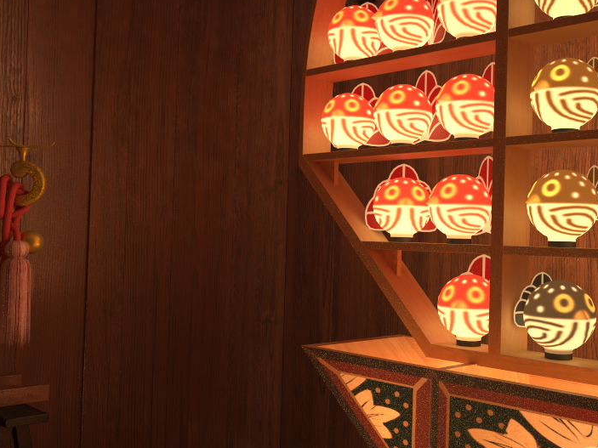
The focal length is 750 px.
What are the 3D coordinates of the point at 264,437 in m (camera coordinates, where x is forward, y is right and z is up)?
(2.89, -0.13, -0.82)

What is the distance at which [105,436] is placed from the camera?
8.04ft

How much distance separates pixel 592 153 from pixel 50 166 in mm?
1586

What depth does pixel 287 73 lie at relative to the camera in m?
2.96

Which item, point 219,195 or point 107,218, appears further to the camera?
point 219,195

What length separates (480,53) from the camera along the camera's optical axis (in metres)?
1.64

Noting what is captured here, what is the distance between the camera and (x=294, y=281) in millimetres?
2911

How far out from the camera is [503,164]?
150cm

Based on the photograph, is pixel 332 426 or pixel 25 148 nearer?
pixel 25 148

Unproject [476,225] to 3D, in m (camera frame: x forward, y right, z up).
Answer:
(1.59, 0.38, 0.00)

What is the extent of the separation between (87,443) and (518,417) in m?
1.56

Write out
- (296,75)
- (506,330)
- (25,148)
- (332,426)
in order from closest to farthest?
(506,330), (25,148), (332,426), (296,75)

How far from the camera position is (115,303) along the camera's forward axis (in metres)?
2.47

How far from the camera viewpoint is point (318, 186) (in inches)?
75.0

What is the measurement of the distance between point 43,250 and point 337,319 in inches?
40.4

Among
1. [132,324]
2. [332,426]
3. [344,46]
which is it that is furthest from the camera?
[332,426]

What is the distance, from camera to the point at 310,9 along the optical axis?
290 centimetres

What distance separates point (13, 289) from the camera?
1.68m

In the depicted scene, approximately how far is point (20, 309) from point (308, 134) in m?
0.80

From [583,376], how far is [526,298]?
21cm

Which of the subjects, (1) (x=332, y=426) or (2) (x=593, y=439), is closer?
(2) (x=593, y=439)

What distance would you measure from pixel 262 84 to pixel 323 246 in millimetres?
661

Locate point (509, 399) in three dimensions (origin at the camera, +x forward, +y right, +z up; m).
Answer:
(1.32, 0.38, -0.31)
